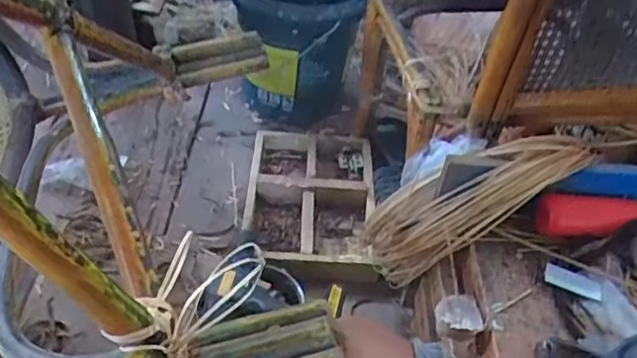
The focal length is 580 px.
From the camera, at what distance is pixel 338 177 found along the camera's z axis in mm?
1227

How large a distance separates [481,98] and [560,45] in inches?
5.11

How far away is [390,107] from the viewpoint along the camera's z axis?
1323 millimetres

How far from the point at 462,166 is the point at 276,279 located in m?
0.38

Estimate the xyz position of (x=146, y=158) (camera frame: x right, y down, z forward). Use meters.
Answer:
(-0.364, -0.043, 1.233)

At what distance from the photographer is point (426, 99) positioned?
0.78 meters

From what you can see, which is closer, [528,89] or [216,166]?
[528,89]

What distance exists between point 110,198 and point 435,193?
44.5 cm

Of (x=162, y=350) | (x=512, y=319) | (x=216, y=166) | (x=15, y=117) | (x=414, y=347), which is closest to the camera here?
(x=162, y=350)

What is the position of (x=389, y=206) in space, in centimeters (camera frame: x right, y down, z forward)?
(10.3, 4.0, 84.9)

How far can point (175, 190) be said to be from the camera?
1.18m

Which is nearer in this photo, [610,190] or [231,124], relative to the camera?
[610,190]

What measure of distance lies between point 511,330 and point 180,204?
69.8 centimetres

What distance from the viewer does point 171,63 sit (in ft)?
2.85

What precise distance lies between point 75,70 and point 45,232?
0.692ft

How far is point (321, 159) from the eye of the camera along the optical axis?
129.0 cm

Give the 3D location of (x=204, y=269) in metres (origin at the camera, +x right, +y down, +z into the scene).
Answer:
(-0.210, 0.167, 1.071)

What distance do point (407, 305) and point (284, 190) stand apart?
0.33 meters

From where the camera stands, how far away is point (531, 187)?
752 mm

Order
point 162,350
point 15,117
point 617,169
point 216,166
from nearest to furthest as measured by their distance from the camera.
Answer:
point 162,350
point 617,169
point 15,117
point 216,166

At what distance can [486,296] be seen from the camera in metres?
0.71

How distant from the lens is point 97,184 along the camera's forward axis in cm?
51.1
